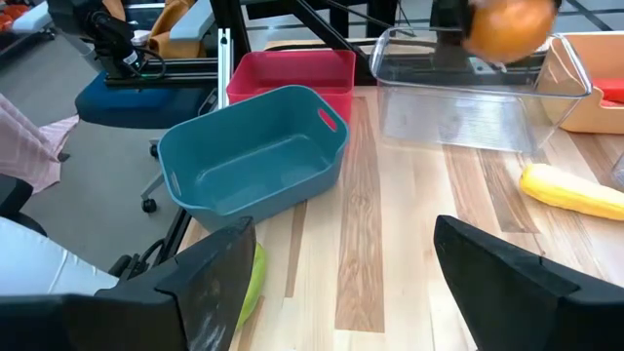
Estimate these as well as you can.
- Does a band rising from the image's bottom edge touch the yellow corn cob located at (558, 188) before it touches the yellow-orange fruit located at (512, 22)?
(A) yes
(B) no
- A
- Turn this picture through a half turn: is the yellow corn cob located at (558, 188) then on the left or right of it?
(A) left
(B) right
- A
- Cropping slivers off the image's upper edge, which object is lost sooner, the yellow corn cob located at (558, 188) or the yellow-orange fruit located at (512, 22)?
(A) the yellow-orange fruit
(B) the yellow corn cob
- A
- If the camera were focused on the yellow corn cob located at (558, 188), would switching to the yellow-orange fruit located at (512, 22) mean focusing farther away?
(A) no
(B) yes
- A
